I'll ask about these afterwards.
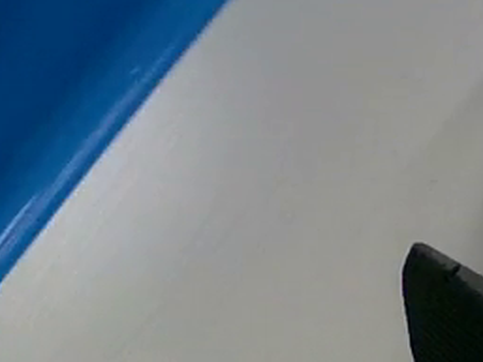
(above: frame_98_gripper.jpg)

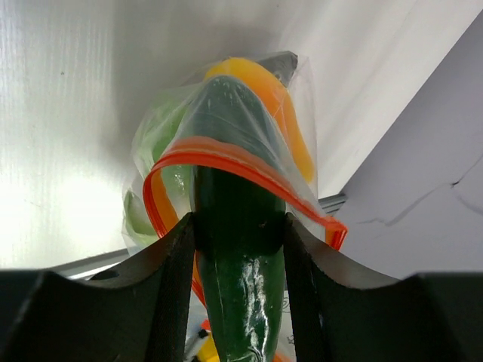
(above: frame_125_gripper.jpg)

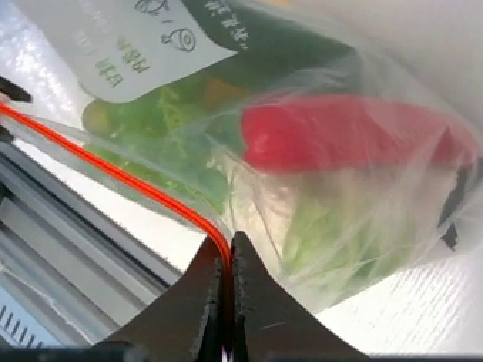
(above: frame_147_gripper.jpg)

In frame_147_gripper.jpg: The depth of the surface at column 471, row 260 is 33.1 centimeters.
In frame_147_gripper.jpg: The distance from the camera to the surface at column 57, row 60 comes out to 21.2 centimeters.
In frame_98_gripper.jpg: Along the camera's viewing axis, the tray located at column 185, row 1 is 16.9 centimeters out.
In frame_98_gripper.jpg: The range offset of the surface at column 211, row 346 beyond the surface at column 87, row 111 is 22.7 centimeters.
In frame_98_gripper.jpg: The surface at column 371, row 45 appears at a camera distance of 36.0 centimeters.
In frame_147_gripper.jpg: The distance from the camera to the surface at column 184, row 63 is 22.6 centimeters.
